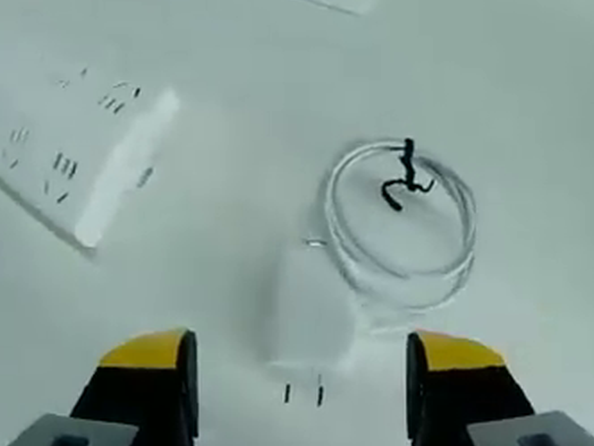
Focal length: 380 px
(1) Along the viewing direction, how far away is point [249, 154] in cm? Digits only.
Solution: 19.7
(2) Compare the depth of point [253, 122] and point [206, 301]; which is closer to the camera?
Solution: point [206, 301]
(3) I need to know if point [181, 115] is closer than 30 centimetres to the camera.
Solution: yes
